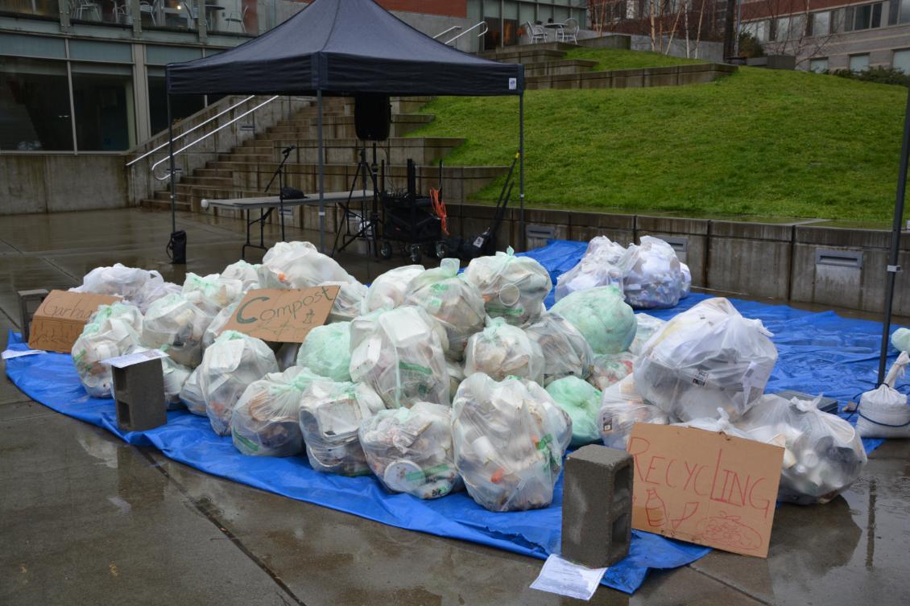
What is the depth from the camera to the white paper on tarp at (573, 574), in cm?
329.3
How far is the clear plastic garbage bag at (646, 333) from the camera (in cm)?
620.3
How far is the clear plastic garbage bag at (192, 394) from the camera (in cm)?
525.4
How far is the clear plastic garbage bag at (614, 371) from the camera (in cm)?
525.8
